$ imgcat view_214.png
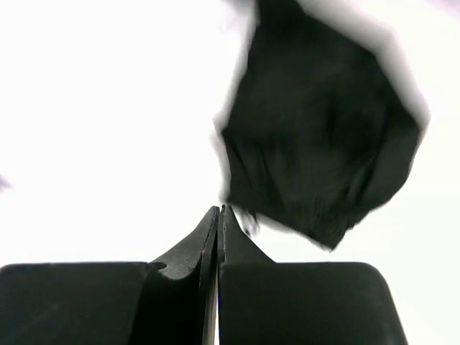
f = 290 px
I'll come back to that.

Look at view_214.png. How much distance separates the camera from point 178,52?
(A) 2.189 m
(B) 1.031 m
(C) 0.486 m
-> (C) 0.486 m
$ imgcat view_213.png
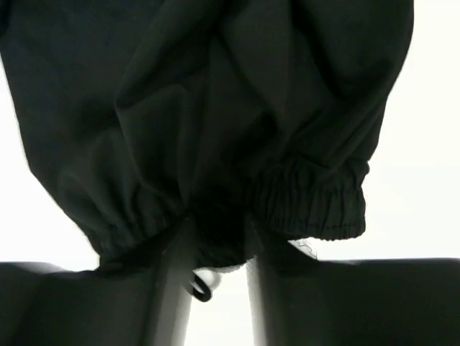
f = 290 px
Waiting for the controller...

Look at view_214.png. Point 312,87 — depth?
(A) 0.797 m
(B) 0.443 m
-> (B) 0.443 m
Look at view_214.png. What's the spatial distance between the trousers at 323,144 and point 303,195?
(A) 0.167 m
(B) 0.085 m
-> (B) 0.085 m
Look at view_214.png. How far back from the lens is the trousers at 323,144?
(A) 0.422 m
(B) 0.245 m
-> (A) 0.422 m
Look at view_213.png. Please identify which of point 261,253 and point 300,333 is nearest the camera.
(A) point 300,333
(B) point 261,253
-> (A) point 300,333
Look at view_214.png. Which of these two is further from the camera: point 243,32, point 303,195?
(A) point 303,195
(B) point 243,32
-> (B) point 243,32
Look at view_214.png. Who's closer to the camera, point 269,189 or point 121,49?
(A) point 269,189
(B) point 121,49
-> (A) point 269,189
